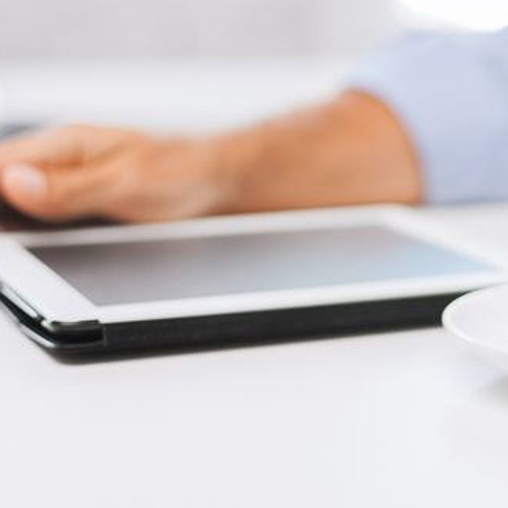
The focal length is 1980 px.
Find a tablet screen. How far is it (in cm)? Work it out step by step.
Location: (247, 264)
Opposite edges: (38, 258), (488, 264)
Apparent size = √((488 - 38)² + (264 - 258)²) = 450 px
True size ≈ 22.2 cm
Distance from the camera = focal length × true size / apparent size = 1980 × 22.2 / 450 = 97.7 cm
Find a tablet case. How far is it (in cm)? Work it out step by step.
Location: (219, 327)
Opposite edges: (27, 332), (440, 318)
Apparent size = √((440 - 27)² + (332 - 318)²) = 413 px
True size ≈ 18.4 cm
Distance from the camera = focal length × true size / apparent size = 1980 × 18.4 / 413 = 88.2 cm
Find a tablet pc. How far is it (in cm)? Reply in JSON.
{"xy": [230, 277], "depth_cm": 94.4}
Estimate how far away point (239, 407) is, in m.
0.81
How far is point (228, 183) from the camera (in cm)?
114.5
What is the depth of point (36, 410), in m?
0.80
